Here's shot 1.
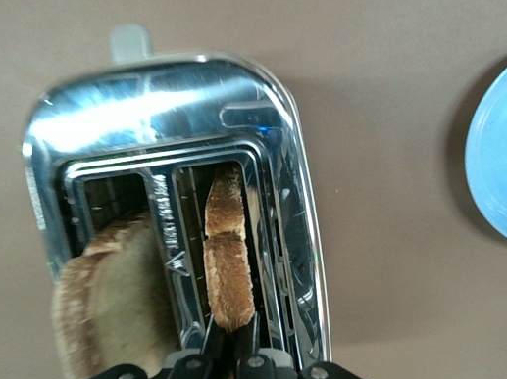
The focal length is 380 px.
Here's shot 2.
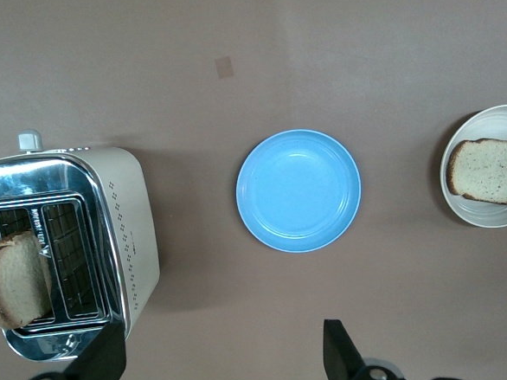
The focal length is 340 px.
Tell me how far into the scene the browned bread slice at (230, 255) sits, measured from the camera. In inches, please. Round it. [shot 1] Roughly 6 inches
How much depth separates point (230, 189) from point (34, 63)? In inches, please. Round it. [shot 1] Roughly 8 inches
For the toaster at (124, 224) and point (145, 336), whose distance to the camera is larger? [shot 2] Point (145, 336)
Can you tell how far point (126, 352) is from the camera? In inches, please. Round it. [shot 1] Roughly 8 inches
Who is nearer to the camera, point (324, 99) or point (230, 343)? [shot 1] Point (230, 343)
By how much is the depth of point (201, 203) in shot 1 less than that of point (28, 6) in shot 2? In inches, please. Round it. 11 inches
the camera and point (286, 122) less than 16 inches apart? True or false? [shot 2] False
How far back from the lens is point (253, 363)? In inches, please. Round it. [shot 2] Roughly 24 inches
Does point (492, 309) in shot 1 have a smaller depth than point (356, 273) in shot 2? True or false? True
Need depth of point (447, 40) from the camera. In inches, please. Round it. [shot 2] Roughly 21 inches
